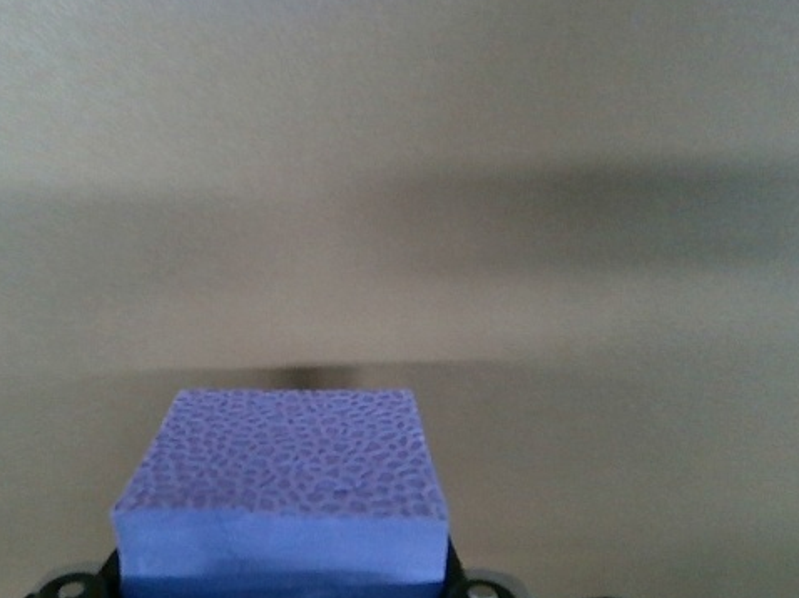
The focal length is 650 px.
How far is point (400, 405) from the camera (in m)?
0.161
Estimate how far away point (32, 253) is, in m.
0.184
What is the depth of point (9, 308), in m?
0.188
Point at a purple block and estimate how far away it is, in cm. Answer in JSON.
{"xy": [283, 516], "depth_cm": 11.5}
